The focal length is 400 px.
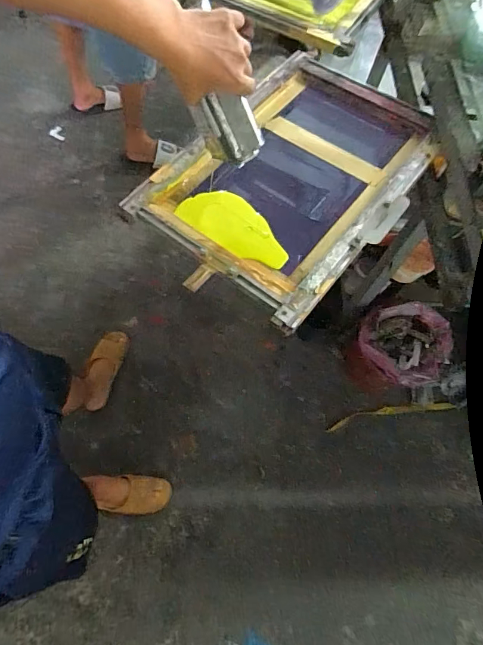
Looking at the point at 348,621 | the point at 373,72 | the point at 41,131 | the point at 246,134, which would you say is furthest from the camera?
the point at 41,131

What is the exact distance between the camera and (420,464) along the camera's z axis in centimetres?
134.2

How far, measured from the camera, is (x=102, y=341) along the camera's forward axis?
1.357m

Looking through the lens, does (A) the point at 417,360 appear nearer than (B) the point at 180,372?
Yes

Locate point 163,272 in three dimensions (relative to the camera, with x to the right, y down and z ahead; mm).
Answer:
(-298, -191, 1535)

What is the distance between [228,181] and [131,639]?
47.44 inches

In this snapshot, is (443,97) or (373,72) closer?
(443,97)

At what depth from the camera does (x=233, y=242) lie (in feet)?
2.402

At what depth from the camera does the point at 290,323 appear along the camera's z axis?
64.0 centimetres

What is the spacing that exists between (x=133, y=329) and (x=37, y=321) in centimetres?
32.5

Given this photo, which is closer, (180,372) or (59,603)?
(59,603)

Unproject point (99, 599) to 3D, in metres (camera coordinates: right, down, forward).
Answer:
(-0.391, 0.764, 1.106)

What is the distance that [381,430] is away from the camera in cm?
136.6

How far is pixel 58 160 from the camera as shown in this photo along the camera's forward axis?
174.0cm

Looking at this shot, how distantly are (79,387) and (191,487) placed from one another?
476mm

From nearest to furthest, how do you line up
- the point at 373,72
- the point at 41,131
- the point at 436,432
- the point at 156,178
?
1. the point at 156,178
2. the point at 373,72
3. the point at 436,432
4. the point at 41,131

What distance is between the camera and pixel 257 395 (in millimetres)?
1406

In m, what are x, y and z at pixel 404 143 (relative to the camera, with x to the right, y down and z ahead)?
(0.328, -0.361, 0.806)

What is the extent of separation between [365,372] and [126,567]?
967 millimetres

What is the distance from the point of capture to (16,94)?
1.837m

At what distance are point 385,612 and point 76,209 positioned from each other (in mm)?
1773

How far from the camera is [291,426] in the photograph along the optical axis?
4.487 ft

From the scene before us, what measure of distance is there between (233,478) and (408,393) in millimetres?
685
